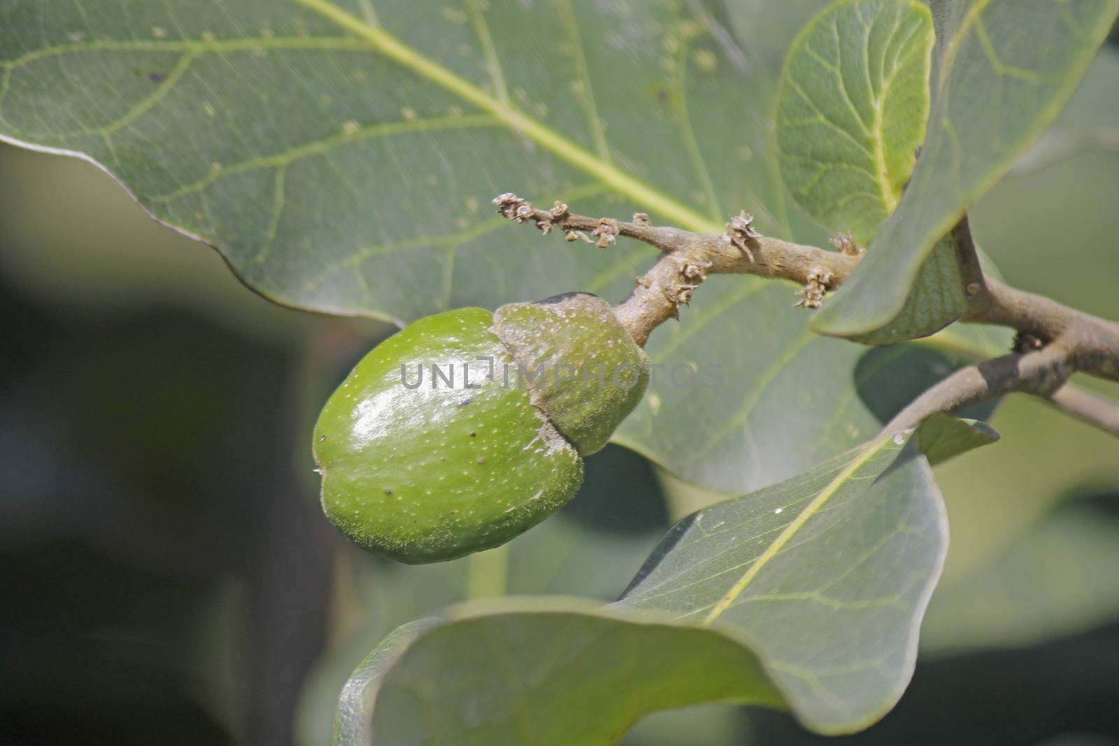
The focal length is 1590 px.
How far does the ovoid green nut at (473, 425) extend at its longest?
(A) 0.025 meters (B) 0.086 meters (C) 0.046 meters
(A) 0.025 meters

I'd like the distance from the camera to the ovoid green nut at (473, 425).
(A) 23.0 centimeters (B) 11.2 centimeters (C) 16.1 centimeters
(B) 11.2 centimeters

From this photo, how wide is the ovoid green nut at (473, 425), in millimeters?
17 millimeters

